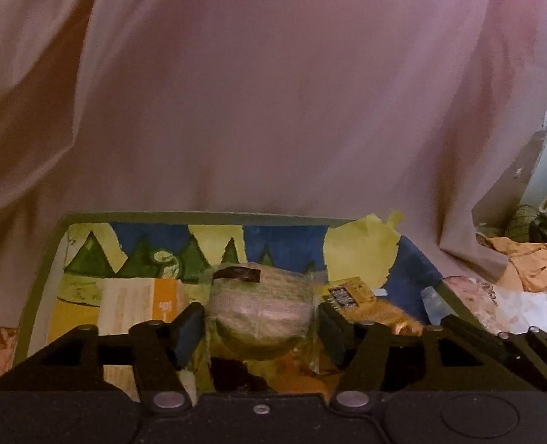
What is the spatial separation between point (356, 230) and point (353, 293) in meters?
0.114

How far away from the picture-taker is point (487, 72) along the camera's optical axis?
409 mm

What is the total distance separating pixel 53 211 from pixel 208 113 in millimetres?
187

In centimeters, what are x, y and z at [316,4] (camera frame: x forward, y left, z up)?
(26.4, -4.6, 22.5)

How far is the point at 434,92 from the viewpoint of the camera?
36.2 centimetres

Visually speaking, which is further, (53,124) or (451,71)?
(451,71)

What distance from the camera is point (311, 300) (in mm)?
155

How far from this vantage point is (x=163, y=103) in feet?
0.937

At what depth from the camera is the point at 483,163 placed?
454mm

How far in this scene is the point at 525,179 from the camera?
25.99 inches

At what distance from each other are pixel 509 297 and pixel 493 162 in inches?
9.31

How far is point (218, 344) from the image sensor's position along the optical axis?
14.2cm

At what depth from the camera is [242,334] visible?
0.451 ft

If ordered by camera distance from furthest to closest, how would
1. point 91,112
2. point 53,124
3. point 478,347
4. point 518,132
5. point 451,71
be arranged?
point 518,132 → point 451,71 → point 91,112 → point 53,124 → point 478,347

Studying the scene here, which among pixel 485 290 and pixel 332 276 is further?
pixel 485 290

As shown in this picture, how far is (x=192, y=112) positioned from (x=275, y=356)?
25.0 centimetres

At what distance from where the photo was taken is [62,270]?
0.218m

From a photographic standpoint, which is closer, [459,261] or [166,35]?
[166,35]

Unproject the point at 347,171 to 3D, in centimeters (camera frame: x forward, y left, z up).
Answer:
(36.8, -8.9, 6.2)

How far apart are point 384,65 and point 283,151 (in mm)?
155

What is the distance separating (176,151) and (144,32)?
0.432 feet

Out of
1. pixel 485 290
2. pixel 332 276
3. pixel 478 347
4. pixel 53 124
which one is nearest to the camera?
pixel 478 347

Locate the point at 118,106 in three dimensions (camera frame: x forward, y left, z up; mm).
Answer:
(264, 149, 115)
